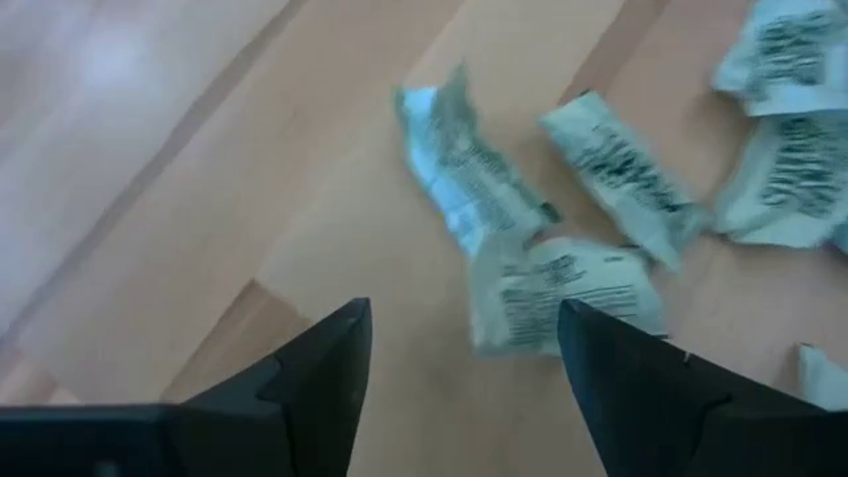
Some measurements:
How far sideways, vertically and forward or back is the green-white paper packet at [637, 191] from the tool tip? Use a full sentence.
To bring the fingertips to the green-white paper packet at [637, 191], the gripper must move 4.7 centimetres to the right, 2.9 centimetres up and 1.8 centimetres forward.
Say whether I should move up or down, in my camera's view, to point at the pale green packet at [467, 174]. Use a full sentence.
To face the pale green packet at [467, 174] head-on, the arm should shift in its camera frame up.
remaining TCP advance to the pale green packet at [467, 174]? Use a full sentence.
Along the gripper's pointing direction, the pale green packet at [467, 174] lies ahead of the fingertips by 1.8 centimetres.
